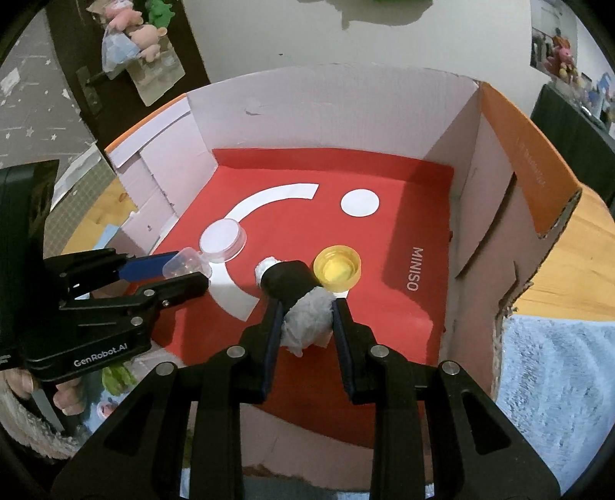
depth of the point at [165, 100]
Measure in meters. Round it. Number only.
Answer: 0.94
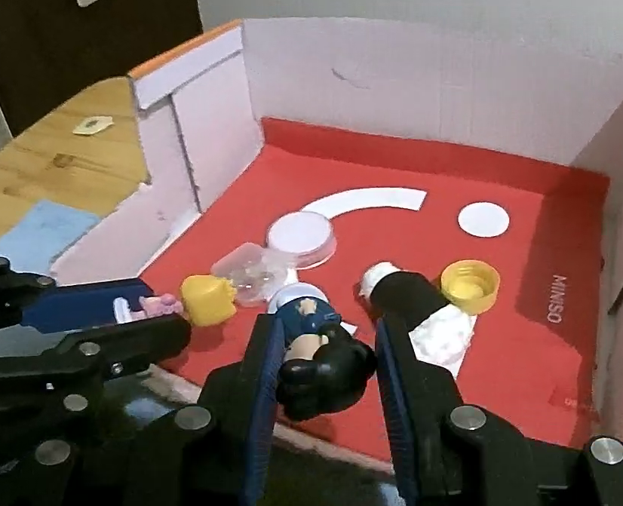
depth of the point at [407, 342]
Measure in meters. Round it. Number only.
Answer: 0.11
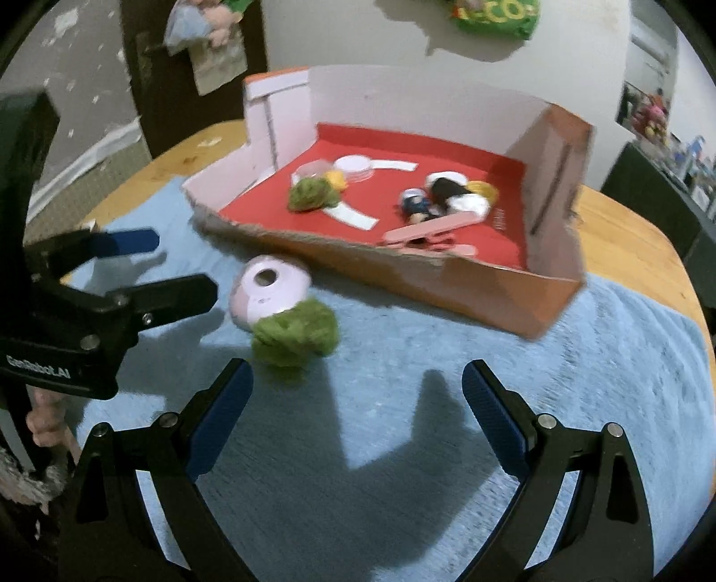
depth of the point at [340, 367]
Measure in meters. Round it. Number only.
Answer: 0.14
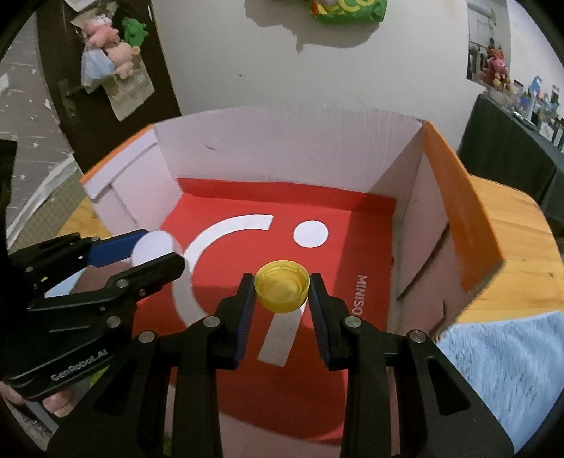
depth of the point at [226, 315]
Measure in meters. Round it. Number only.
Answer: 0.08
